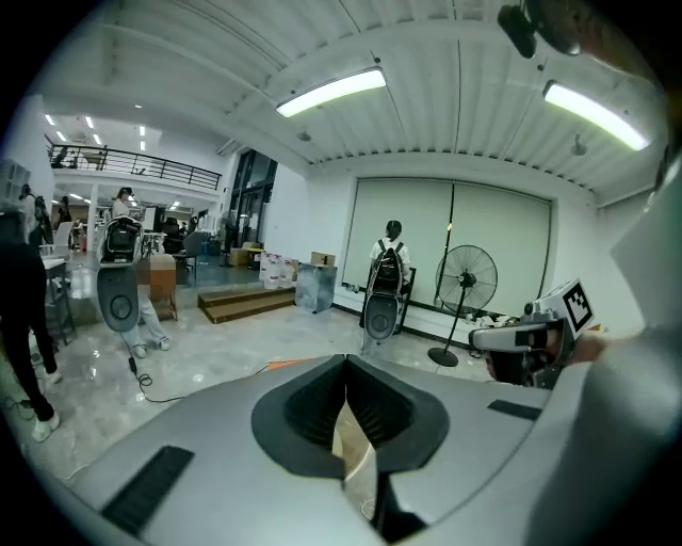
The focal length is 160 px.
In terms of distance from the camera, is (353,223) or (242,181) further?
(242,181)

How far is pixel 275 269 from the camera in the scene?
9.777 ft

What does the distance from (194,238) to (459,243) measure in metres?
4.26

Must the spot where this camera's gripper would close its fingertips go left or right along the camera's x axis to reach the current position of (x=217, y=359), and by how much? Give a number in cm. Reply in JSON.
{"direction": "left", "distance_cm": 115.8}

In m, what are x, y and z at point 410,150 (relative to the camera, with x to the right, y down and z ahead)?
(1.109, -2.000, 2.159)

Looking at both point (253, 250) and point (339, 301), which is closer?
point (339, 301)

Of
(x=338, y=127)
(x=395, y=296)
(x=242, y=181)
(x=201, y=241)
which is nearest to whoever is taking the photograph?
(x=395, y=296)

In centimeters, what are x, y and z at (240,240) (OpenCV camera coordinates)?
(-383.1, -121.6, 539.0)

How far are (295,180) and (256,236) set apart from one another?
7.817ft

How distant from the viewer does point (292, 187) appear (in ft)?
11.76

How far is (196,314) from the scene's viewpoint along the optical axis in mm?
1765

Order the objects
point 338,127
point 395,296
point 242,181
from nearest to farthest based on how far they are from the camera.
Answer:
point 395,296 → point 338,127 → point 242,181

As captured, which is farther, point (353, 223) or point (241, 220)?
point (241, 220)

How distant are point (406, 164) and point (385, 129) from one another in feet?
2.36

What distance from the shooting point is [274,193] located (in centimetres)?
391.0

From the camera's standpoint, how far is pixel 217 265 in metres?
3.72

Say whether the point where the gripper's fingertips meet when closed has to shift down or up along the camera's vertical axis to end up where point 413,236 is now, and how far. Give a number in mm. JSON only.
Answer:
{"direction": "up", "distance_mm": 676}

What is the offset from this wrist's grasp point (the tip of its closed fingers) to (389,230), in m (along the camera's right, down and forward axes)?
(0.522, -0.534, 1.661)

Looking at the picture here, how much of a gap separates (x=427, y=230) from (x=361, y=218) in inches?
48.49

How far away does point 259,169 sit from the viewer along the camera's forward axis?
4.90 metres

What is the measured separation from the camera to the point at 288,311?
2.56 meters

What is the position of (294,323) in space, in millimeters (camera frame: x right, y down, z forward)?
(-694, 730, 2215)

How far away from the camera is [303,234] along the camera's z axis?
136.90 inches

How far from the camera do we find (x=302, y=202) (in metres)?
3.46

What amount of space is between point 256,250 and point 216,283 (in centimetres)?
177.6

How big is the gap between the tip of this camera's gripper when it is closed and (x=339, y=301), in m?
3.01

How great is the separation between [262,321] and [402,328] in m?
2.15
